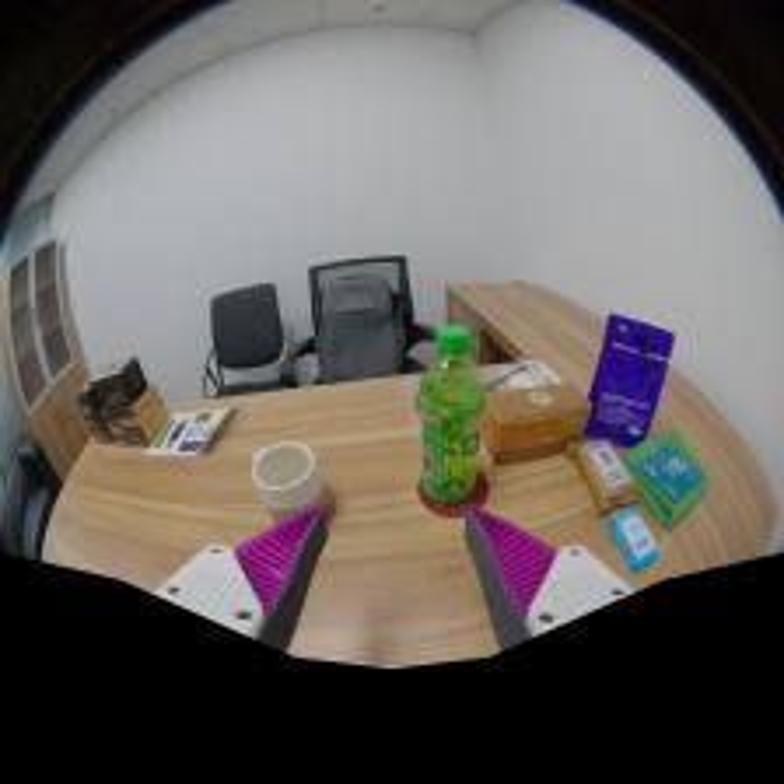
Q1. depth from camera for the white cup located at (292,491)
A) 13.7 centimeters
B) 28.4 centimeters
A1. B) 28.4 centimeters

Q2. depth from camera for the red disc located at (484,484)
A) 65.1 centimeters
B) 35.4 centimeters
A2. B) 35.4 centimeters

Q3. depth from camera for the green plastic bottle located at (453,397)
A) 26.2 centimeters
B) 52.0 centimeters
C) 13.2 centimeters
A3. A) 26.2 centimeters

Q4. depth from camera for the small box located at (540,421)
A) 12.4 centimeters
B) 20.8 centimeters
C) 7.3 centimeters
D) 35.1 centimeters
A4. D) 35.1 centimeters

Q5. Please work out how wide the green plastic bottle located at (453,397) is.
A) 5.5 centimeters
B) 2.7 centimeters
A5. A) 5.5 centimeters

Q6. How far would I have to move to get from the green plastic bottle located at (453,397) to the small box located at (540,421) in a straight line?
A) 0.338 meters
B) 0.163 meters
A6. B) 0.163 meters

